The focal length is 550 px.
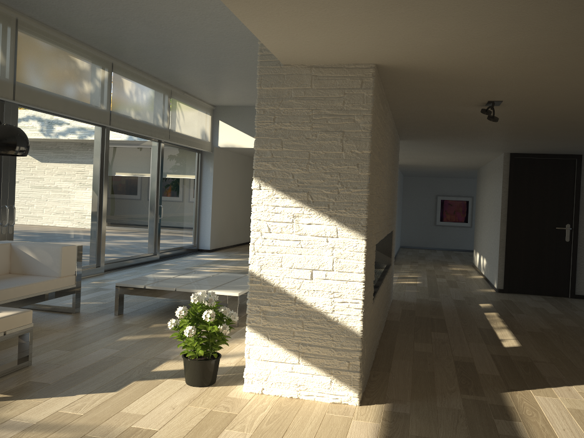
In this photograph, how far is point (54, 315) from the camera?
5.13 metres

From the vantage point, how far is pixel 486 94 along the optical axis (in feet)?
12.5

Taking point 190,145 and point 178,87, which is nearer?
point 178,87

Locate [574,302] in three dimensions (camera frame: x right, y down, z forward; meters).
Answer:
(3.66, 1.08, 7.17)

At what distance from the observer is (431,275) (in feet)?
30.5

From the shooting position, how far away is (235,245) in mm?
13168

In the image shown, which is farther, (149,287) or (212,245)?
(212,245)

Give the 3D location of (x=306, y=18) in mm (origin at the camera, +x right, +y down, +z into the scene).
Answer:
(65, -874, 2396)

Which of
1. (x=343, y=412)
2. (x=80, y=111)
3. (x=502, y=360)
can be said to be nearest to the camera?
(x=343, y=412)

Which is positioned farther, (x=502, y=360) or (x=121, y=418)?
(x=502, y=360)

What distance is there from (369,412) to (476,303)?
4.13m

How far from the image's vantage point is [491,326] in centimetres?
550

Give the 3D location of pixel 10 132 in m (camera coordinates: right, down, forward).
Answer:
(-1.76, -0.54, 3.47)

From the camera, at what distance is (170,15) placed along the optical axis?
5804 mm

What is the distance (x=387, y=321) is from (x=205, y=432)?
3098mm

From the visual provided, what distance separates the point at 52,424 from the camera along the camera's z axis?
2.77 metres

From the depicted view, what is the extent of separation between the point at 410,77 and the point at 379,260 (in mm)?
3239

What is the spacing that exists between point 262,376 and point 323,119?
156cm

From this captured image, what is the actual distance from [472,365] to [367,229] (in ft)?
5.47

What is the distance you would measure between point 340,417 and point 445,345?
1949mm

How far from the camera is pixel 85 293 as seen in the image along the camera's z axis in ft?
20.6

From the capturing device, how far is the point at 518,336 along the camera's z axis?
16.8 ft

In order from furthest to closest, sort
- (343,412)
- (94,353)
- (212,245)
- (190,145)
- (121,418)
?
(212,245) → (190,145) → (94,353) → (343,412) → (121,418)
